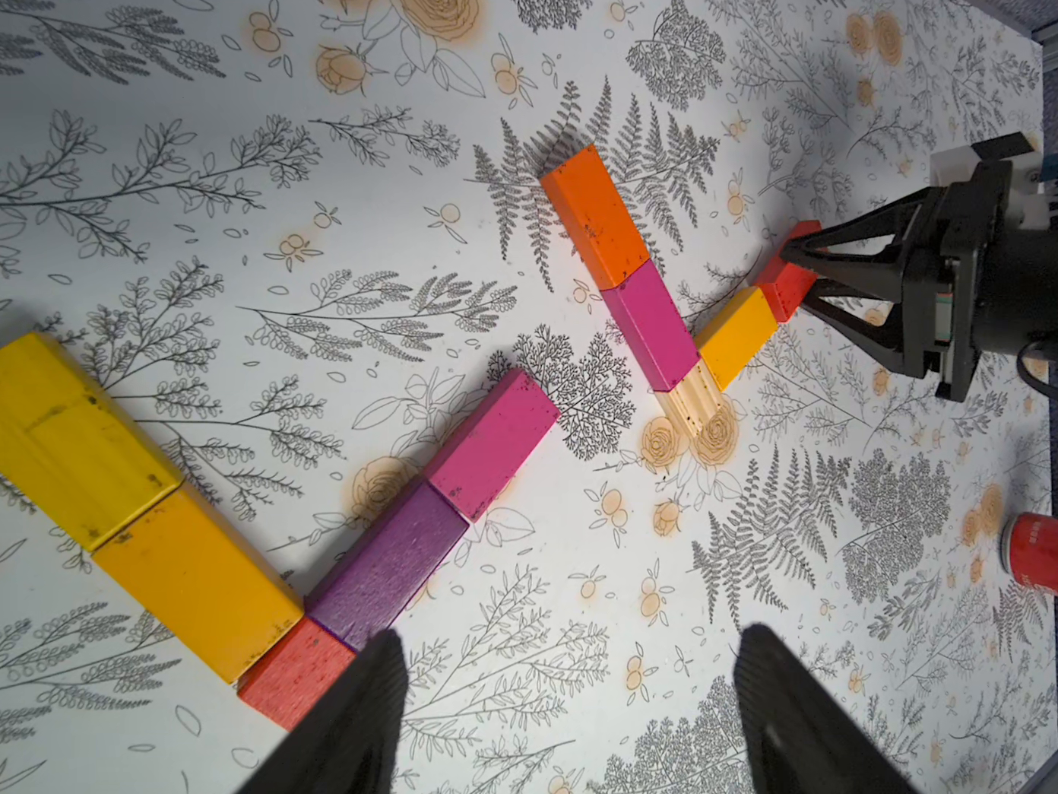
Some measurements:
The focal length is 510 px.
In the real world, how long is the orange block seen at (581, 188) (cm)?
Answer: 6.0 centimeters
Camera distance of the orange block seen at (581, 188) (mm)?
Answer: 245 millimeters
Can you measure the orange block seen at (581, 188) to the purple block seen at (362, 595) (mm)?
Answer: 188 millimeters
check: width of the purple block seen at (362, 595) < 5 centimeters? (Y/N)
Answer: Y
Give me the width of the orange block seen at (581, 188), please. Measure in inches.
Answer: 1.2 inches
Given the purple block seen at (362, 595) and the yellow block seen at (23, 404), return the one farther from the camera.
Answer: the purple block
